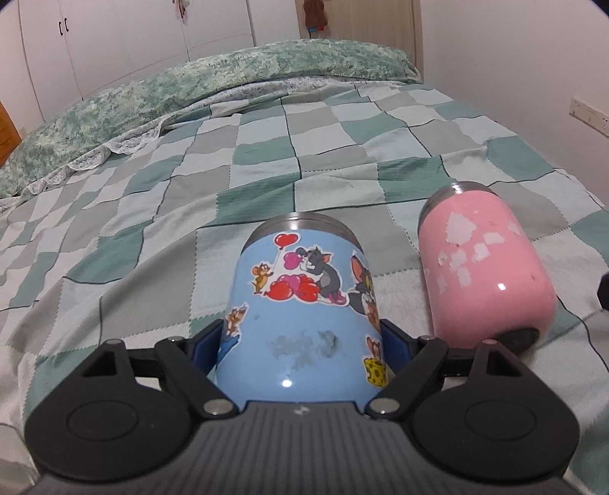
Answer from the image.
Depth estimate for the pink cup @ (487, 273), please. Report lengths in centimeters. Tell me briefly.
In camera coordinates, the pink cup @ (487, 273) has a depth of 12.6 centimeters.
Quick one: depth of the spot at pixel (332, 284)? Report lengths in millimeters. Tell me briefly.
The camera sees the spot at pixel (332, 284) at a depth of 118 millimeters.
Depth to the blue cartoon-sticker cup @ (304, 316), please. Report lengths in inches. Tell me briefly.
Relative to the camera, the blue cartoon-sticker cup @ (304, 316) sits at a depth of 4.1 inches.
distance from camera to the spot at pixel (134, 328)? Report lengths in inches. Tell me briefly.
The range from the camera to the spot at pixel (134, 328) is 8.4 inches.
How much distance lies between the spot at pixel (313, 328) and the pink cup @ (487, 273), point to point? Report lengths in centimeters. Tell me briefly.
As the crow flies, the spot at pixel (313, 328) to the pink cup @ (487, 273) is 9.7 centimeters.
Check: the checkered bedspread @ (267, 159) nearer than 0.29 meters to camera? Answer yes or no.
no
